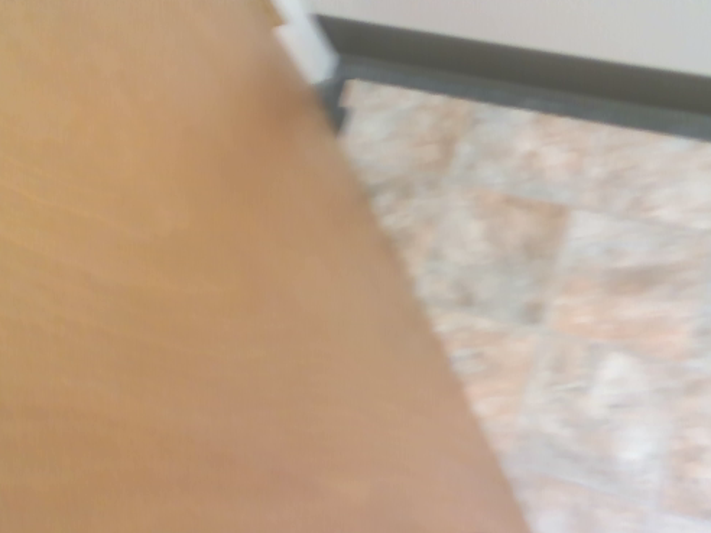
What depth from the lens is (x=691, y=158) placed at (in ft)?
4.19

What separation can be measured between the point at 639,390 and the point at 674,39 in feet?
1.58

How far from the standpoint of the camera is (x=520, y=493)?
3.921 ft

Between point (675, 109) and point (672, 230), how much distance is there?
19.7 centimetres

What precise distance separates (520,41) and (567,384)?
51.1 centimetres

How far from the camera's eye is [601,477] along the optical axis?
1.17 meters

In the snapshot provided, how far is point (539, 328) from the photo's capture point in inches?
49.45

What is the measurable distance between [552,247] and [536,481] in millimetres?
339

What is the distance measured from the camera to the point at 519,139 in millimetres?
1352

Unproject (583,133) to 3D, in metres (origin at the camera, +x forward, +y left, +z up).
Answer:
(1.330, -0.347, 0.203)

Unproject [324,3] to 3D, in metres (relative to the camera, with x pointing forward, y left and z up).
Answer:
(1.372, 0.048, 0.409)

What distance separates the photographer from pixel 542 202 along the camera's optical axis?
4.305 feet

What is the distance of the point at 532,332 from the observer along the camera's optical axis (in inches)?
49.46

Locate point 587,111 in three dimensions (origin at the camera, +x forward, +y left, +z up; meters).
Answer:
(1.346, -0.357, 0.239)

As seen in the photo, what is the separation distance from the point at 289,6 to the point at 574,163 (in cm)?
49.2

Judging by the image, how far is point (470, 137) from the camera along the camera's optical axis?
4.507 feet

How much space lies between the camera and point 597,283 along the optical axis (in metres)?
1.25

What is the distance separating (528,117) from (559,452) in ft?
1.69
